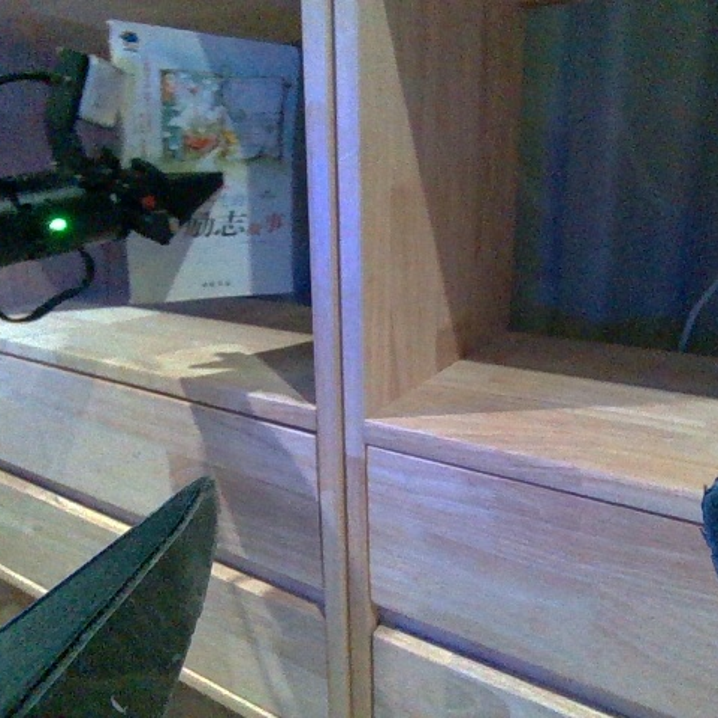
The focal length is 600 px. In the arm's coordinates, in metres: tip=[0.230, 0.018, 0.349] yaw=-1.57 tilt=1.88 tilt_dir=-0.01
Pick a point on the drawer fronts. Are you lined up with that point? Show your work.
Drawer fronts: at (528, 555)
Going straight down, the gripper lands: below the image
Offset right in the image ≈ 0.070 m
Offset up in the image ≈ 0.253 m
Image right, in the arm's axes = (cos(yaw), sin(yaw)) = (cos(-1.57), sin(-1.57)) = (0.001, -1.000)
Image up, in the arm's axes = (-sin(yaw), cos(yaw)) = (1.000, 0.001)
Move = offset right · image right + offset up · image up = 0.070 · (0.001, -1.000) + 0.253 · (1.000, 0.001) = (0.253, -0.070) m
Goal = tip + move = (0.230, 0.018) + (0.253, -0.070) = (0.483, -0.052) m
Distance to move = √(0.253² + (-0.070)²) = 0.263 m
Lined up (within 0.02 m)? 0.263 ≥ 0.02, so no
